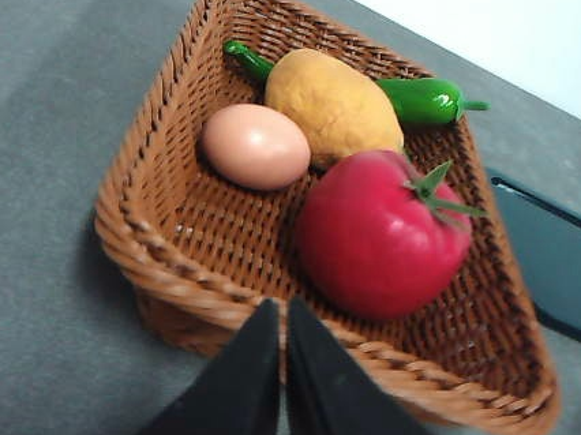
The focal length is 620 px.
1. How far apart are the fingertips and the egg at <255, 146> (m)?
0.193 metres.
2. What's the distance from the claw tips to the glossy red tomato at <378, 232> (m)?
0.141 metres.
3. How far must the end effector move forward until its tips are level with the orange round fruit at <334, 105> (m)?
0.234 metres.
4. fingertips to the green pepper at <426, 100> under 0.22 metres?
No.
5. Tell me if the tool tip is pointed at the orange round fruit at <334, 105> with no more than 0.02 metres of miss.
No.
